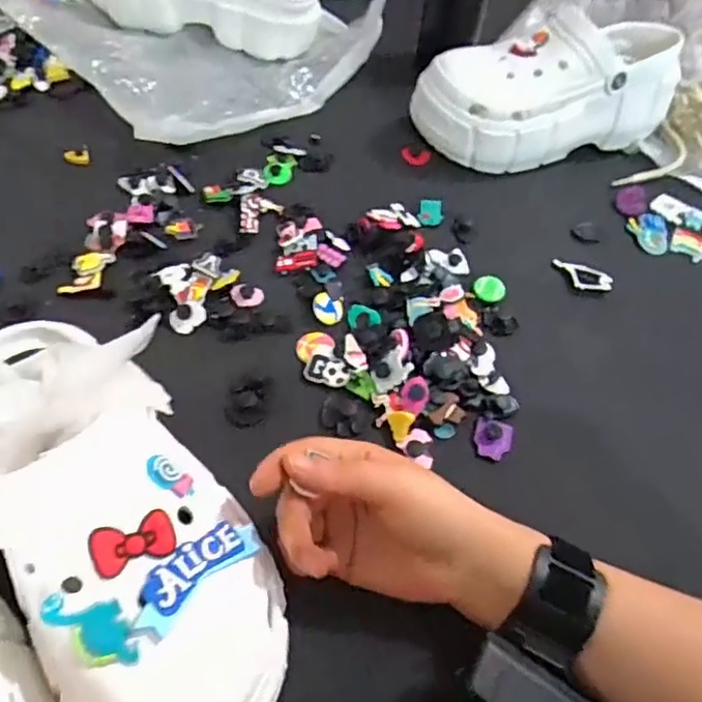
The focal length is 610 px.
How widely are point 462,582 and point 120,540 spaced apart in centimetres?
16.8

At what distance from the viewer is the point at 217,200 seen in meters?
0.523

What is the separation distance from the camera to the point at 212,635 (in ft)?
0.839

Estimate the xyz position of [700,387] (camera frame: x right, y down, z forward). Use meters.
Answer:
(0.261, 0.028, 0.461)

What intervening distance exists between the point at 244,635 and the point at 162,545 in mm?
53

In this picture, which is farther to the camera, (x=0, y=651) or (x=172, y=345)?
(x=172, y=345)

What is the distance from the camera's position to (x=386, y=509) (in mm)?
296

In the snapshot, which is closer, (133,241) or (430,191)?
(133,241)

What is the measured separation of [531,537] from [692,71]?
0.590 meters

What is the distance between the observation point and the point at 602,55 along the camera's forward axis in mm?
533

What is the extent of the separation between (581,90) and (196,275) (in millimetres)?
367

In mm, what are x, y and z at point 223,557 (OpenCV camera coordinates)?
(-57, 92, 272)

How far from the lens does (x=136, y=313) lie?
44.4cm

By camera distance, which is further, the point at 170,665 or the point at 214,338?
the point at 214,338

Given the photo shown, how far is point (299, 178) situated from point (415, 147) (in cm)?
11.9

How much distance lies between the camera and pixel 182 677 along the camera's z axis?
247 millimetres

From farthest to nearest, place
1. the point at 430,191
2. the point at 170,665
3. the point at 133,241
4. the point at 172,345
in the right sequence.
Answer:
the point at 430,191, the point at 133,241, the point at 172,345, the point at 170,665

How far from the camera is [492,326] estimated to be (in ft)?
1.544

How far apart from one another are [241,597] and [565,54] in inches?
19.53

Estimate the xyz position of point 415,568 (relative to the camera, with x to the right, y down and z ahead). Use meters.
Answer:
(0.034, 0.116, 0.326)

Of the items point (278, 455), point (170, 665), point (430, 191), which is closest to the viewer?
point (170, 665)

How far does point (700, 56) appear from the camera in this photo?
0.666m

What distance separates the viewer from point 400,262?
492 millimetres
